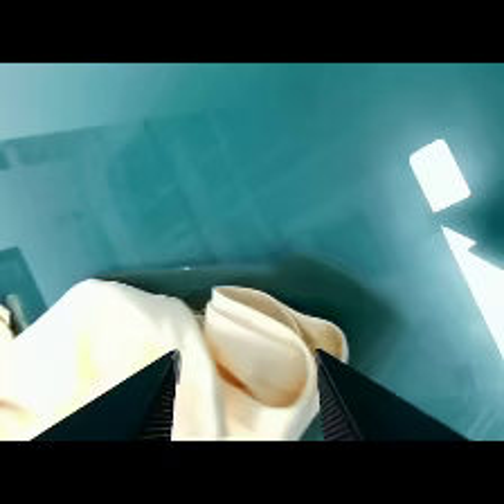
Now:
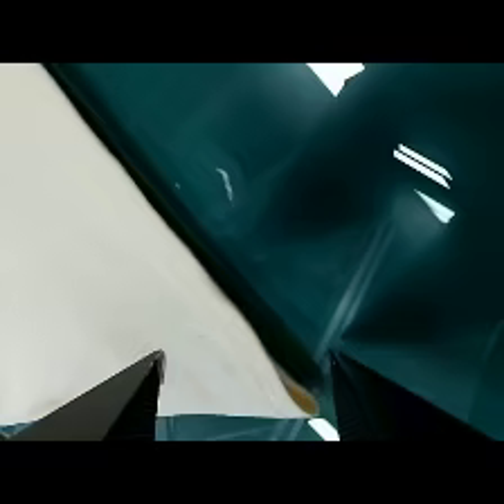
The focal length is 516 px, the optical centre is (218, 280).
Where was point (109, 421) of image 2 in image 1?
on the gripper
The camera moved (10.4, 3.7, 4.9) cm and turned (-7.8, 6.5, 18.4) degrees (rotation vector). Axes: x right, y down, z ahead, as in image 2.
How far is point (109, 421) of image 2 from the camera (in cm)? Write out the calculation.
Match in image 1: it moves with the camera, so can't triangulate
Depth ≈ 12.0 cm
